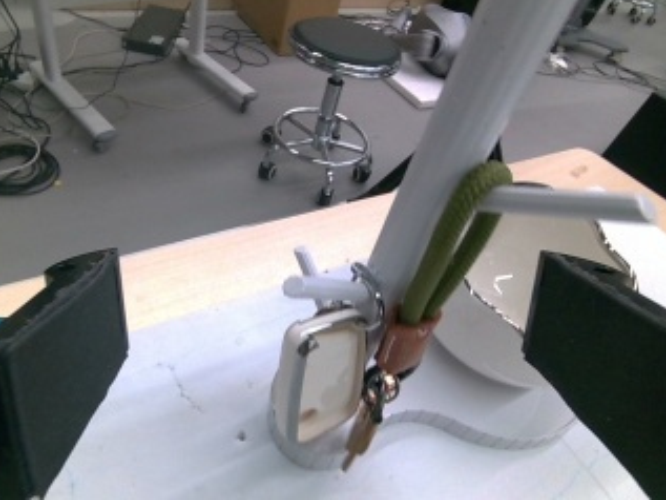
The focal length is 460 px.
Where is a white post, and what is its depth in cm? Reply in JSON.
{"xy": [515, 28], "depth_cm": 10.6}
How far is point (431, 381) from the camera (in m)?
0.30
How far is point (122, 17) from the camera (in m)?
2.16
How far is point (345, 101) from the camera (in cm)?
194.5
